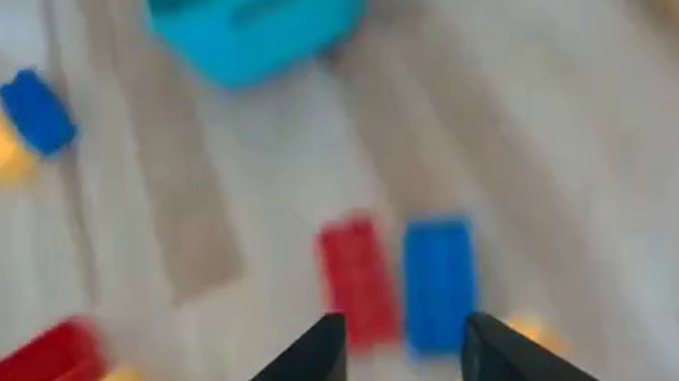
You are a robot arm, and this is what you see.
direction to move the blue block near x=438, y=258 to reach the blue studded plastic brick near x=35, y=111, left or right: left
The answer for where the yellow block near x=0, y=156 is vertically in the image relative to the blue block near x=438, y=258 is up.
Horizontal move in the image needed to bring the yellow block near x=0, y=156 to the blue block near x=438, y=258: right.
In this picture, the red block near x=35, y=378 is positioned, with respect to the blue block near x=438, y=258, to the left.
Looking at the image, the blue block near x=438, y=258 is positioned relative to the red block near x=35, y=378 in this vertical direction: up.
